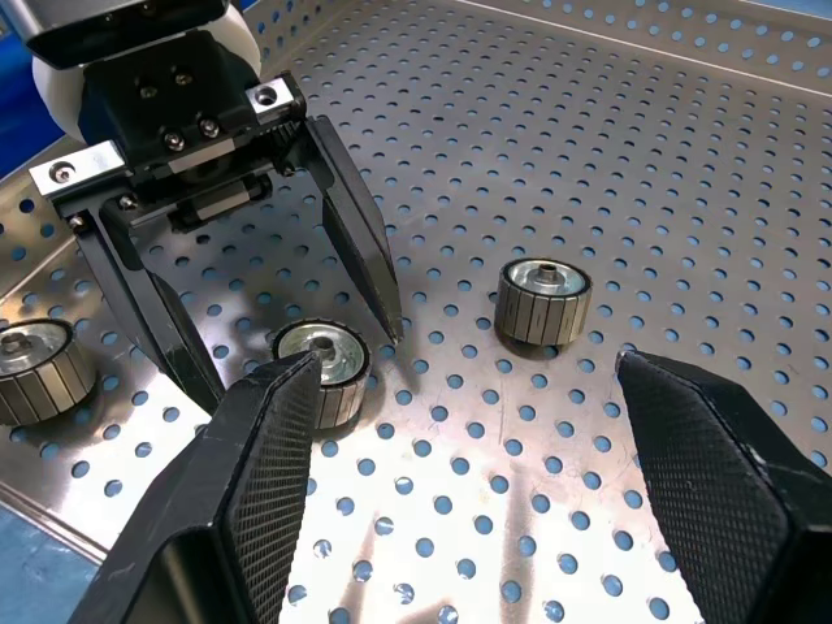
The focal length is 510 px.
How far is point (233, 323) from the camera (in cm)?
22.0
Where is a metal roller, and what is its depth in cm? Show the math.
Location: (544, 293)
Endpoints: (498, 296), (586, 307)
Size in pixels = √((586 − 498)² + (307 − 296)²) = 89 px
True size ≈ 3.4 cm
Distance = focal length × true size / size in pixels = 510 × 3.4 / 89 = 19.5 cm
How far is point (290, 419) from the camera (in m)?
0.084
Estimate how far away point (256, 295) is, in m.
0.229
